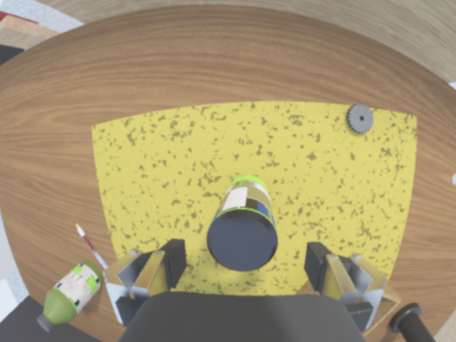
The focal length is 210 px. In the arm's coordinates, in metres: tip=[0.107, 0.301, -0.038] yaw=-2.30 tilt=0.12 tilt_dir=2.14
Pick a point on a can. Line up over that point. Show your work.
Can: at (243, 227)
Spot straight below the gripper: (246, 245)
Offset right in the image: about -0.002 m
Offset up in the image: about 0.014 m
Image right, in the arm's axes = (cos(yaw), sin(yaw)) = (cos(-2.30), sin(-2.30)) = (-0.666, -0.746)
Image up, in the arm's axes = (-sin(yaw), cos(yaw)) = (0.746, -0.666)
Move = offset right * image right + offset up * image up = -0.002 * (-0.666, -0.746) + 0.014 * (0.746, -0.666) = (0.012, -0.008) m
Target = tip + move = (0.107, 0.301) + (0.012, -0.008) = (0.119, 0.293) m
Length of the move = sqrt(0.012^2 + (-0.008)^2) = 0.014 m
Lined up before moving (within 0.02 m)? 0.014 < 0.02, so yes
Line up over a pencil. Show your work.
Pencil: at (91, 246)
Spot straight below the gripper: (246, 245)
Offset right in the image: about -0.292 m
Offset up in the image: about -0.110 m
Image right, in the arm's axes = (cos(yaw), sin(yaw)) = (cos(-2.30), sin(-2.30)) = (-0.666, -0.746)
Image up, in the arm's axes = (-sin(yaw), cos(yaw)) = (0.746, -0.666)
Move = offset right * image right + offset up * image up = -0.292 * (-0.666, -0.746) + (-0.110) * (0.746, -0.666) = (0.112, 0.291) m
Target = tip + move = (0.107, 0.301) + (0.112, 0.291) = (0.219, 0.592) m
Length of the move = sqrt(0.112^2 + 0.291^2) = 0.312 m
Lined up before moving (within 0.02 m)? 0.312 >= 0.02, so no
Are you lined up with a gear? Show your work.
Gear: at (364, 120)
Spot straight below the gripper: (246, 245)
Offset right in the image: about 0.145 m
Offset up in the image: about 0.108 m
Image right, in the arm's axes = (cos(yaw), sin(yaw)) = (cos(-2.30), sin(-2.30)) = (-0.666, -0.746)
Image up, in the arm's axes = (-sin(yaw), cos(yaw)) = (0.746, -0.666)
Move = offset right * image right + offset up * image up = 0.145 * (-0.666, -0.746) + 0.108 * (0.746, -0.666) = (-0.016, -0.180) m
Target = tip + move = (0.107, 0.301) + (-0.016, -0.180) = (0.091, 0.121) m
Length of the move = sqrt((-0.016)^2 + (-0.180)^2) = 0.181 m
Lined up (within 0.02 m)? 0.181 >= 0.02, so no
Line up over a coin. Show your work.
Coin: at (454, 179)
Spot straight below the gripper: (246, 245)
Offset right in the image: about 0.376 m
Offset up in the image: about 0.045 m
Image right, in the arm's axes = (cos(yaw), sin(yaw)) = (cos(-2.30), sin(-2.30)) = (-0.666, -0.746)
Image up, in the arm's axes = (-sin(yaw), cos(yaw)) = (0.746, -0.666)
Move = offset right * image right + offset up * image up = 0.376 * (-0.666, -0.746) + 0.045 * (0.746, -0.666) = (-0.217, -0.310) m
Target = tip + move = (0.107, 0.301) + (-0.217, -0.310) = (-0.110, -0.009) m
Length of the move = sqrt((-0.217)^2 + (-0.310)^2) = 0.378 m
Lined up before moving (within 0.02 m)? 0.378 >= 0.02, so no
